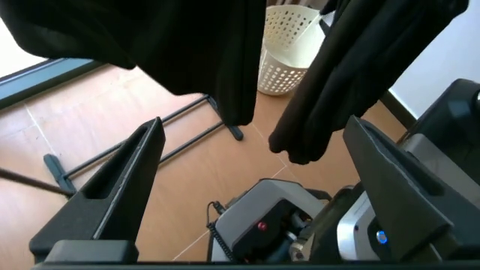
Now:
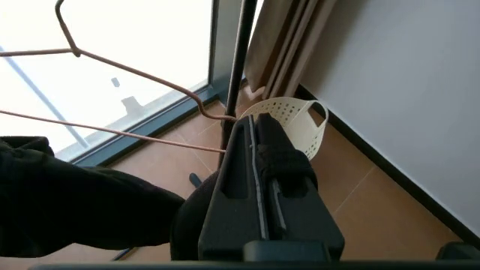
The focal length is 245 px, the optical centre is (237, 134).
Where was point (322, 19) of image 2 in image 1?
out of view
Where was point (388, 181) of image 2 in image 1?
[383, 109]
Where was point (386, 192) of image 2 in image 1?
[380, 118]
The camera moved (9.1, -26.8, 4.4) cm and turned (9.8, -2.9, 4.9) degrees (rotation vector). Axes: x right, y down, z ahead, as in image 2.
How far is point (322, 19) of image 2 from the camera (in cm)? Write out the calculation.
Match in image 1: out of view, so can't triangulate
Depth by eye ~ 110.9 cm
